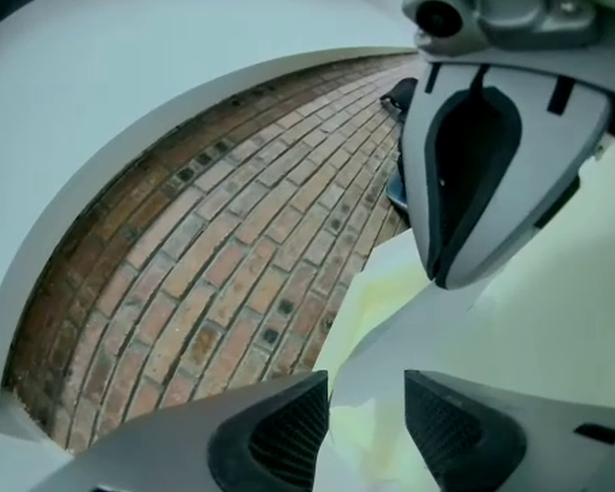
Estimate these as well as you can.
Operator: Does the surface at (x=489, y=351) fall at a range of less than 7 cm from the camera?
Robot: No
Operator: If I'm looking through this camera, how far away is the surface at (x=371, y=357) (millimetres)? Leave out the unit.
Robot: 320
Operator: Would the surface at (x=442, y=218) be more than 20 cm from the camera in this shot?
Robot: No
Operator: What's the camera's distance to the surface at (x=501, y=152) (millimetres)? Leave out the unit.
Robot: 62
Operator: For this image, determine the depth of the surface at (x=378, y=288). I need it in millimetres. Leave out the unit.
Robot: 388
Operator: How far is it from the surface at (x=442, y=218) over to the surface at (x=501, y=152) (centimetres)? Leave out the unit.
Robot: 4.7
